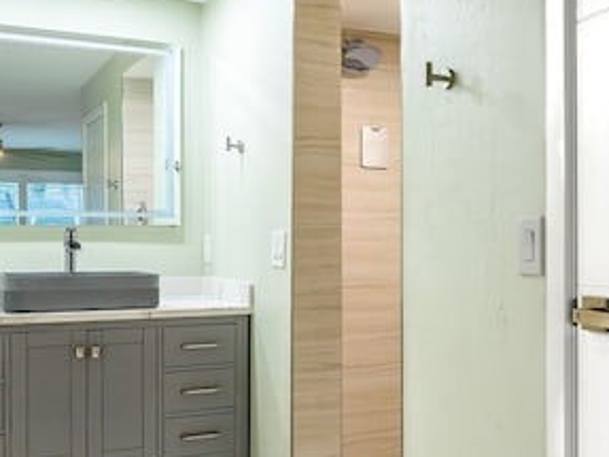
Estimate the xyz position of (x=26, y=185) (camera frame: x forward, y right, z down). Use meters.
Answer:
(3.71, -1.13, -0.17)

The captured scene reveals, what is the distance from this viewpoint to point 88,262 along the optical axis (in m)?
3.79

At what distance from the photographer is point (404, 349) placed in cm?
225

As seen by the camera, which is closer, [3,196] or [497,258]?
[497,258]

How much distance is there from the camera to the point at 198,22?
4003mm

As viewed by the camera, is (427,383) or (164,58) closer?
(427,383)

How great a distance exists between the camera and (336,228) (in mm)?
3001

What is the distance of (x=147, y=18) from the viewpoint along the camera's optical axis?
3921mm

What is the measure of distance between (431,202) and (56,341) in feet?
5.40

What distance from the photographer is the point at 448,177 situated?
6.70 ft

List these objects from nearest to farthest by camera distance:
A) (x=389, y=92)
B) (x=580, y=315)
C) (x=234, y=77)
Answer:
(x=580, y=315) → (x=234, y=77) → (x=389, y=92)

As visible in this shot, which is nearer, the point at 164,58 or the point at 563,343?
the point at 563,343

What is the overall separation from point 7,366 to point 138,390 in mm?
455

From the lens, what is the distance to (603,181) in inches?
59.9

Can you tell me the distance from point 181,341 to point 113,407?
336 mm

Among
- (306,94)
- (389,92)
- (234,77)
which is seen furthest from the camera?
(389,92)

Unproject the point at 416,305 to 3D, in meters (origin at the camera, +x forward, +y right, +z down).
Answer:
(2.18, 0.30, 0.20)

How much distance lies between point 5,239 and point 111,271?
0.43m

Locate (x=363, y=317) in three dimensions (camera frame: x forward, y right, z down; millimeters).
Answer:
(4189, 303, 448)

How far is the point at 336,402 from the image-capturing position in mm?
3018

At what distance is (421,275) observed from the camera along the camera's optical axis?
216 centimetres

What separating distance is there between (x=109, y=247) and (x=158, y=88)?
744 mm

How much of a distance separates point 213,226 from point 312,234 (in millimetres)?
957
